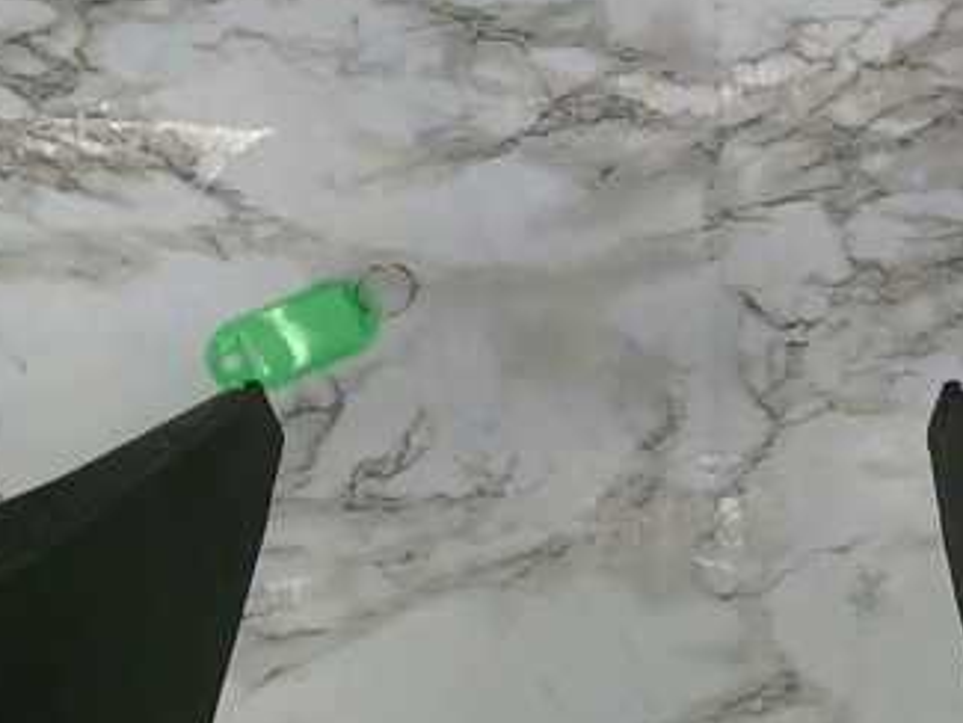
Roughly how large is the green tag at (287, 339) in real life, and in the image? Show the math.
True size ≈ 4.9 cm
Endpoints: (211, 372), (375, 303)
Size in pixels = √((375 - 211)² + (372 - 303)²) = 178 px
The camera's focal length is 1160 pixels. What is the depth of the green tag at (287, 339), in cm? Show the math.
Depth = focal length · true size / size in pixels = 1160 · 4.9 / 178 = 31.9 cm
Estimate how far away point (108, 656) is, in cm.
10.4
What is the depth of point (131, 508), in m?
0.108
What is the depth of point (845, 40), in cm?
38.2
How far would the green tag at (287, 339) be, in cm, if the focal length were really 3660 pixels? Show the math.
Depth = focal length · true size / size in pixels = 3660 · 4.9 / 178 = 100.8 cm
